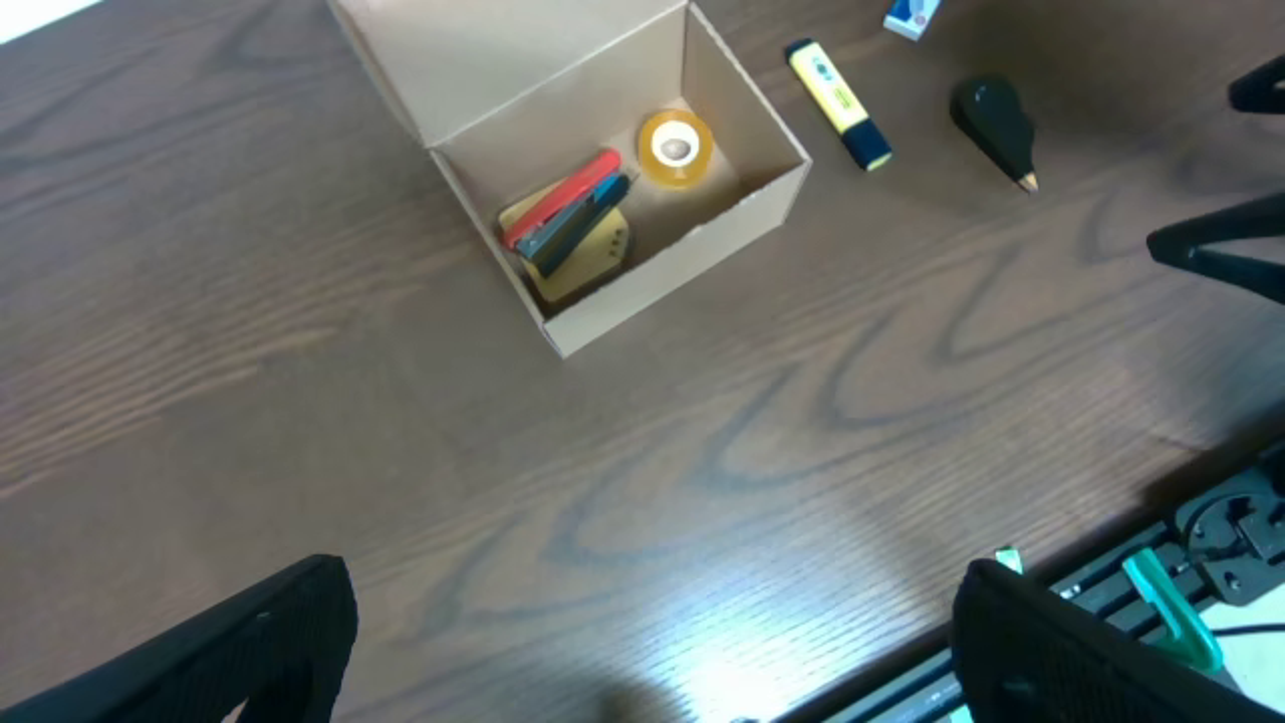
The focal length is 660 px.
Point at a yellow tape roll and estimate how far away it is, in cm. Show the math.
Pixel: (675, 139)
Opposite edges: (639, 141), (710, 155)
Apparent size = √((710 − 639)² + (155 − 141)²) = 72 px
True size ≈ 5.4 cm
Depth = focal length × true size / apparent size = 660 × 5.4 / 72 = 49.5 cm
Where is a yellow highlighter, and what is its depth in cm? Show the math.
Pixel: (868, 147)
Opposite edges: (796, 42), (879, 164)
Apparent size = √((879 − 796)² + (164 − 42)²) = 148 px
True size ≈ 11.6 cm
Depth = focal length × true size / apparent size = 660 × 11.6 / 148 = 51.7 cm
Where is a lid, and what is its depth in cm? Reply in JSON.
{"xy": [462, 53], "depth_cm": 41.5}
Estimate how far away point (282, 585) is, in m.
0.082
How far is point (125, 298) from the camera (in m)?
0.484
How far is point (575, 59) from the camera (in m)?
0.405
